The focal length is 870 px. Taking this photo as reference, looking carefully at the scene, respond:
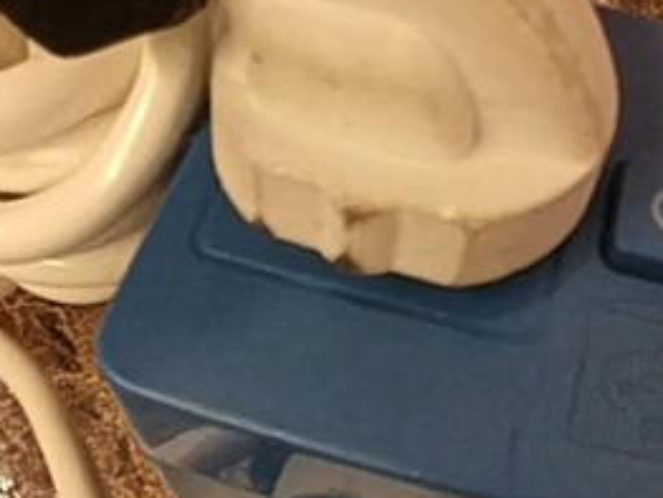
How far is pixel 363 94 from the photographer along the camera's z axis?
6.0cm

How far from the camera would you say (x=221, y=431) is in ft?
0.218

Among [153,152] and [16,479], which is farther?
[16,479]

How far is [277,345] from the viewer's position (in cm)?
6.8

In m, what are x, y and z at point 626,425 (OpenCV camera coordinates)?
(0.022, 0.014, 0.063)

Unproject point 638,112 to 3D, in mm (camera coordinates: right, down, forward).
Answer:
(29, -13, 78)

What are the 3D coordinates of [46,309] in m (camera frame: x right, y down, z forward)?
(-0.065, 0.014, 0.192)

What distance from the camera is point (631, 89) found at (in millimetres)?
79

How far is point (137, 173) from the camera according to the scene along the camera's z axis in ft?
0.255

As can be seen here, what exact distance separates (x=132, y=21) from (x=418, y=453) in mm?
38

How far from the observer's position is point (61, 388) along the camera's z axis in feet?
0.615

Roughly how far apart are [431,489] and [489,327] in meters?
0.014

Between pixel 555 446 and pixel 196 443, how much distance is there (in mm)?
29

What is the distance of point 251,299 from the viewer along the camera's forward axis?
0.070 meters

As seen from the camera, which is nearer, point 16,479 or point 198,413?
point 198,413

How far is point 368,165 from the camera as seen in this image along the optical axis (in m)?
0.063

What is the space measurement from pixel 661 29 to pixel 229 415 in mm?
57

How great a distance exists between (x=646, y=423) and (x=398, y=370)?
20 mm

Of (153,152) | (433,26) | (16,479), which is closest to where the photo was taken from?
(433,26)

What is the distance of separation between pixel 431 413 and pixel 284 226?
0.061ft

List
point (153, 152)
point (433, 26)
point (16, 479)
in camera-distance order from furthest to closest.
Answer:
point (16, 479) → point (153, 152) → point (433, 26)

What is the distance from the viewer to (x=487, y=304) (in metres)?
0.069
